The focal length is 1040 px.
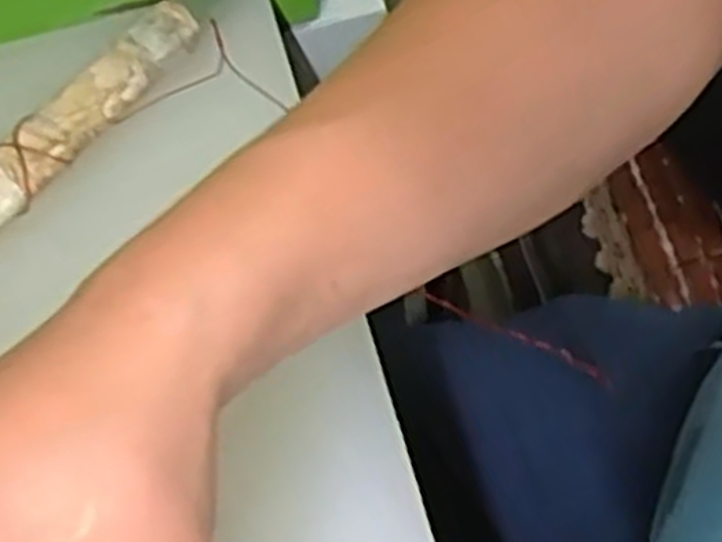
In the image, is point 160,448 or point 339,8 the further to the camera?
point 339,8

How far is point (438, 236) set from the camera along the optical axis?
0.286 meters

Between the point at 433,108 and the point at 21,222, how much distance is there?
0.202 m

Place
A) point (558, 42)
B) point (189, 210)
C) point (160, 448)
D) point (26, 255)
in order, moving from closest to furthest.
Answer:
1. point (160, 448)
2. point (189, 210)
3. point (558, 42)
4. point (26, 255)

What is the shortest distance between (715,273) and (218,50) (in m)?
0.356

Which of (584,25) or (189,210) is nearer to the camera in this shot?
(189,210)

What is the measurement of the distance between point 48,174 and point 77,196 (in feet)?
0.045

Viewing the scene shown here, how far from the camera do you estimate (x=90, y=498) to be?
0.690 feet

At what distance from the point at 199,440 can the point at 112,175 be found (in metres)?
0.219

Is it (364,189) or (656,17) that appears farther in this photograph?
(656,17)

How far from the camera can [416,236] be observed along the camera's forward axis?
278 mm

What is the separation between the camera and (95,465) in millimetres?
212

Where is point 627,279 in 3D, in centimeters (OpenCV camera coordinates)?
(16.4, 0.5, 63.8)

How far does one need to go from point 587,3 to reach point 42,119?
23.0 centimetres

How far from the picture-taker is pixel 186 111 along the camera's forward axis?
0.435 m

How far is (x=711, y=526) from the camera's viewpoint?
0.303m

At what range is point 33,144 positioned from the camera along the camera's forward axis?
415mm

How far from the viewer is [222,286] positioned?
9.25 inches

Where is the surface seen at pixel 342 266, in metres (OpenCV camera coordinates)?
(-0.005, -0.001, 0.263)

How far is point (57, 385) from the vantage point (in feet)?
0.716

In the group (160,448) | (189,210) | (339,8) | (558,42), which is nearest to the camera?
(160,448)

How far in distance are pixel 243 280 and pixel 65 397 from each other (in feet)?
0.156

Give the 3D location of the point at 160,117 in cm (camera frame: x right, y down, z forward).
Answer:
(-8.2, -6.3, 43.2)
